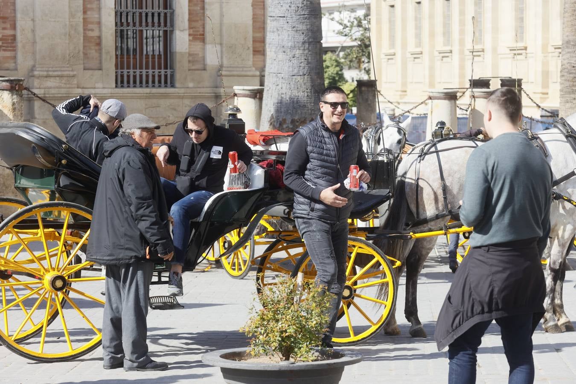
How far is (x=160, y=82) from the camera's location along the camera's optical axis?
38379 mm

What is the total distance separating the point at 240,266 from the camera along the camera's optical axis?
22.4m

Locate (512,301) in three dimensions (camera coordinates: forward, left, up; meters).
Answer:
(9.84, -1.23, -0.60)

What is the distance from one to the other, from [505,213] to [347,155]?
3851 millimetres

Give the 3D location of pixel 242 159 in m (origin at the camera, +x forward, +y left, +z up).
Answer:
(15.14, 0.38, 0.27)

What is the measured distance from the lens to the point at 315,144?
43.9 feet

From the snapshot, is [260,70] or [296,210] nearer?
[296,210]

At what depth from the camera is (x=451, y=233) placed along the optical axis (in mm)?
15749

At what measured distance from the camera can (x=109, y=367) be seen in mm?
13475

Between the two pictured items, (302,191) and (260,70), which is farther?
(260,70)

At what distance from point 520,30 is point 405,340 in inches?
2303

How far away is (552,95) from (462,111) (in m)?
10.5

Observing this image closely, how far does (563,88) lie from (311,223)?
18781 millimetres

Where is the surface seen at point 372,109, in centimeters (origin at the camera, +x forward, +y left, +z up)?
(3865, -181, 177)

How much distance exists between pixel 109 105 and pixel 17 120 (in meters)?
13.8

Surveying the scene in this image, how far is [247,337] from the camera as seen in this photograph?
15870 millimetres

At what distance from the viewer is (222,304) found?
19.0 m

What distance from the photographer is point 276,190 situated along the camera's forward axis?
15423mm

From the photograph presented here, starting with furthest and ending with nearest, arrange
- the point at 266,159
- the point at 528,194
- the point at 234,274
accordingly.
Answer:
the point at 234,274
the point at 266,159
the point at 528,194

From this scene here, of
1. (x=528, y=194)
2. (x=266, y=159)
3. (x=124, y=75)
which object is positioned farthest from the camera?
(x=124, y=75)

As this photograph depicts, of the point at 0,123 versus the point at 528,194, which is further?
the point at 0,123

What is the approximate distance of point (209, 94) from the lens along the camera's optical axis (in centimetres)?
3838

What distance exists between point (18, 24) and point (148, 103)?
3.73m
